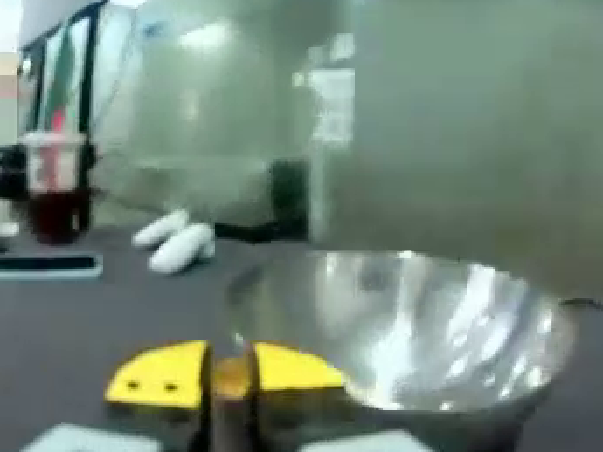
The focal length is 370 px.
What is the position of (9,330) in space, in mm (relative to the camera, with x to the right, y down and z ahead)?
(-251, 106, 243)

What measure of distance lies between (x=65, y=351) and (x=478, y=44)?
2.070ft

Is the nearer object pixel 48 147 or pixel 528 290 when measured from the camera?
pixel 528 290

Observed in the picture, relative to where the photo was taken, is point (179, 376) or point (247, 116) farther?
point (247, 116)

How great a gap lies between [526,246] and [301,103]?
48.4 cm

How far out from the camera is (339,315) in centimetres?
24.6

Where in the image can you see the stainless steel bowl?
(425,339)

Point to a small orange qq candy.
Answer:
[229,369]

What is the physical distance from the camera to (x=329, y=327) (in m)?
0.243

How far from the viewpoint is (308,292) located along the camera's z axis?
249mm

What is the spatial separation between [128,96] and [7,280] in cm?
95.3

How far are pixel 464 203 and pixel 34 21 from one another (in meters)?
1.097

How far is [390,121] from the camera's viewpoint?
583mm

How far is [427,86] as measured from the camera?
0.530 metres

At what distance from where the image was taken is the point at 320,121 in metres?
0.669

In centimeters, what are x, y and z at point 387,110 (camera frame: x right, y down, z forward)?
(14.8, -18.7, 58.4)

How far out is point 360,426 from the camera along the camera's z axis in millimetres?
67

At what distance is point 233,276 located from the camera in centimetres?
46.8

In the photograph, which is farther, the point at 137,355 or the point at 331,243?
the point at 331,243
